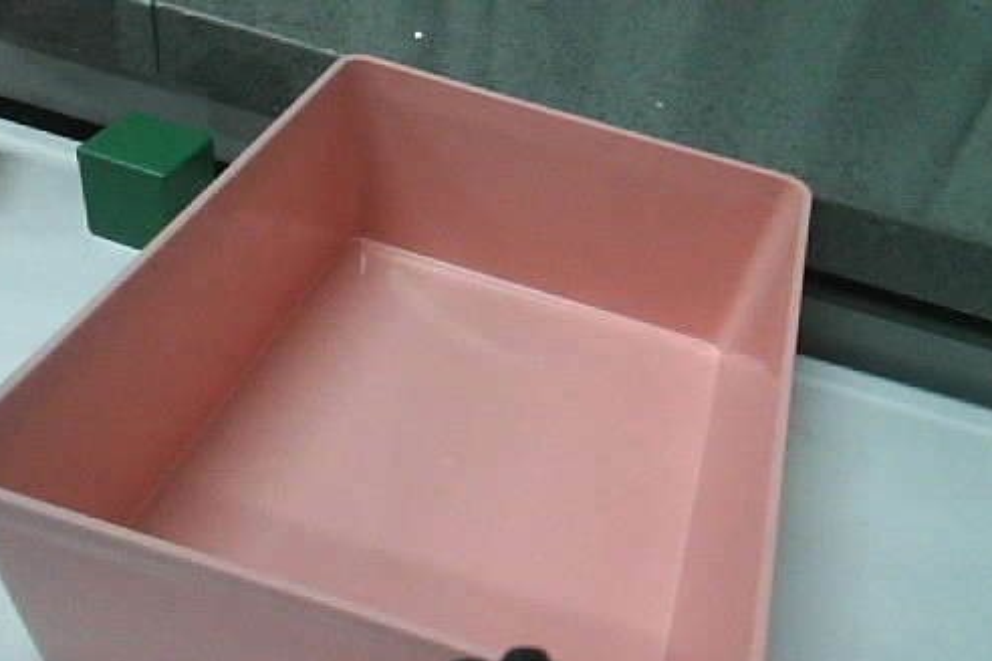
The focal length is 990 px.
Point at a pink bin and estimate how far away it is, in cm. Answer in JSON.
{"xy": [432, 398], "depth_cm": 47.5}
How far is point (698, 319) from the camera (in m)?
0.537
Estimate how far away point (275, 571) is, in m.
0.388
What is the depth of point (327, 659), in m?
0.288
